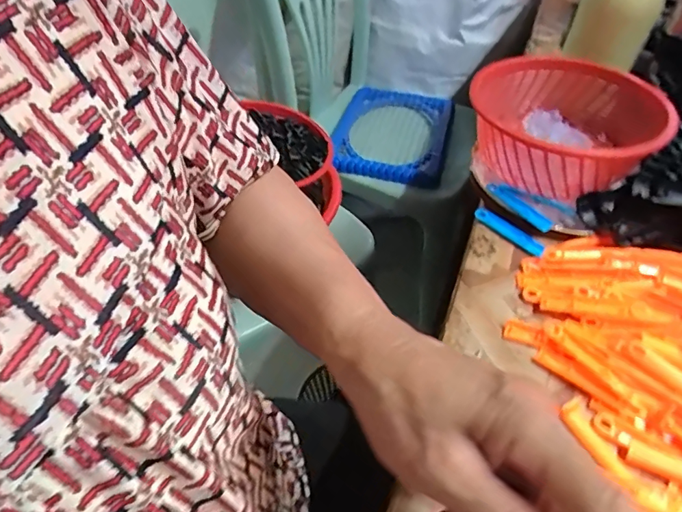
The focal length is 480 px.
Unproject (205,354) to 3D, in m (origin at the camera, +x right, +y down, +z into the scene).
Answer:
(-0.063, 0.046, 0.224)

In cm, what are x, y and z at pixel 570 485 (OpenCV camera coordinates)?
(8.0, 8.0, 16.7)

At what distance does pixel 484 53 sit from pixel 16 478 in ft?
3.806

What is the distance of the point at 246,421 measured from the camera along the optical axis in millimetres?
276

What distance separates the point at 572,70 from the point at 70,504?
0.557 meters

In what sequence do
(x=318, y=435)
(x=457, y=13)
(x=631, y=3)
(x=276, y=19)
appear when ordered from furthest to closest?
(x=457, y=13), (x=276, y=19), (x=631, y=3), (x=318, y=435)

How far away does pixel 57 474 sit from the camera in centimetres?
16.4

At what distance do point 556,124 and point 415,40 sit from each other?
0.706 m

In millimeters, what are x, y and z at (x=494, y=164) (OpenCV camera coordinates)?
(156, -92, 487)

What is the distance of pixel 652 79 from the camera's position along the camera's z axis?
0.480 meters

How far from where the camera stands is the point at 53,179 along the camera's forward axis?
0.172m

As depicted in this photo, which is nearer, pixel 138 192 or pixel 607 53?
pixel 138 192

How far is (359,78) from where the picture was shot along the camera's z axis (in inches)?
47.12

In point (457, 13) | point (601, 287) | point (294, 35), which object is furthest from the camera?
point (457, 13)

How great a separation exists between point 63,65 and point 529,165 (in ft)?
1.249

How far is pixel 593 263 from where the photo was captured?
405 mm

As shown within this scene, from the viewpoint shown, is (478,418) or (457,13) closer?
(478,418)

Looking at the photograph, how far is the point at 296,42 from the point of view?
3.115 ft

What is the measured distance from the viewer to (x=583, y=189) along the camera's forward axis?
17.43 inches

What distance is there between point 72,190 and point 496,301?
324mm

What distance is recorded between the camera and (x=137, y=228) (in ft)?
0.659

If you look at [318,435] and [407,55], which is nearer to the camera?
[318,435]

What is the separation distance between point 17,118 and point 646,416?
390mm
